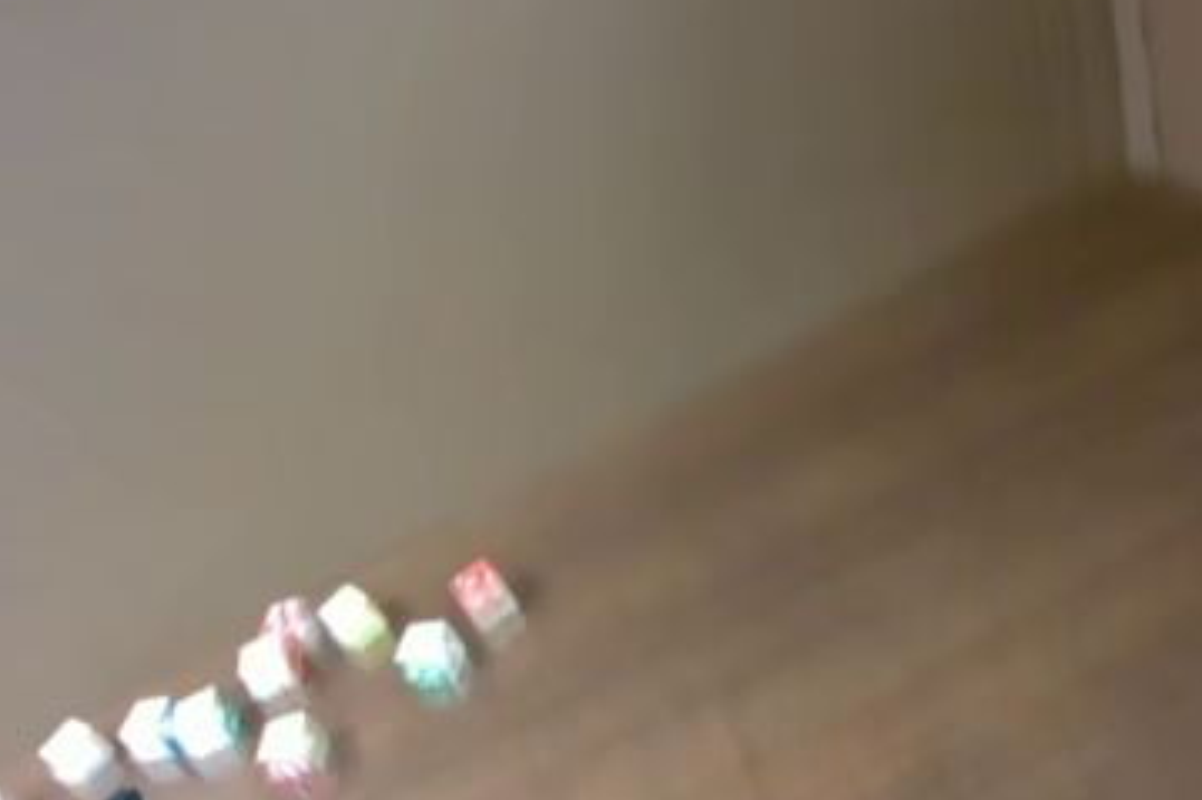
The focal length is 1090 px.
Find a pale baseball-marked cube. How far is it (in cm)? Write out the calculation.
Location: (430, 651)
Edges: (405, 631), (465, 690)
Span in pixels = sqrt((465 - 405)^2 + (690 - 631)^2) = 84 px
Real span: about 5.2 cm
Distance = focal length * real span / span in pixels = 1090 * 5.2 / 84 = 67.5 cm
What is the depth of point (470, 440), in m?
0.793
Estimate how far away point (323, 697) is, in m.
0.717
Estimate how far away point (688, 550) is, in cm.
69.0
